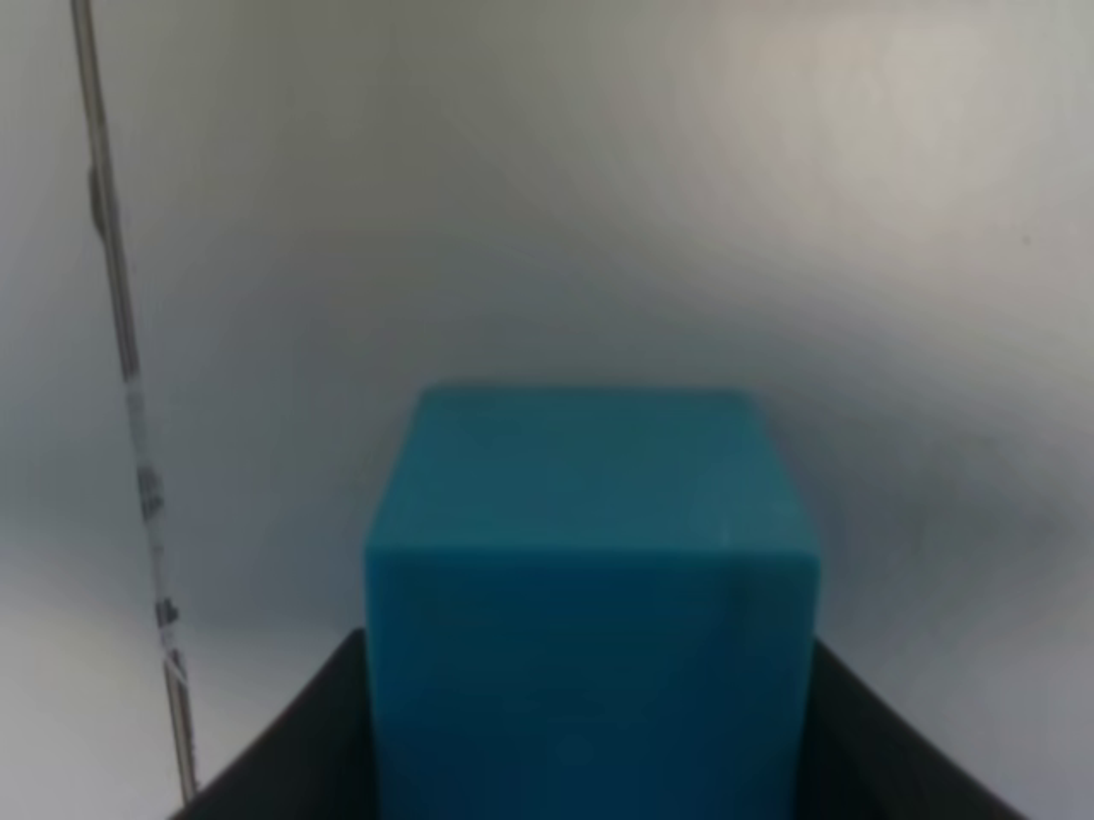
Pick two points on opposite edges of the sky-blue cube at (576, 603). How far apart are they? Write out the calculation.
True size ≈ 4.1 cm
Opposite edges: (368, 603), (816, 603)
Size in pixels = 816 - 368 = 448 px
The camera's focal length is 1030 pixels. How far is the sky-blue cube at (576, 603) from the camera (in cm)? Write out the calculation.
Depth = focal length * true size / size in pixels = 1030 * 4.1 / 448 = 9.4 cm
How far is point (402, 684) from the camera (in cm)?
9.7
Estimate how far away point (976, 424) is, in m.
0.130
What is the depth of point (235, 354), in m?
0.129
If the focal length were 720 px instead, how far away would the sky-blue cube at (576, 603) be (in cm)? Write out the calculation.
Depth = focal length * true size / size in pixels = 720 * 4.1 / 448 = 6.6 cm
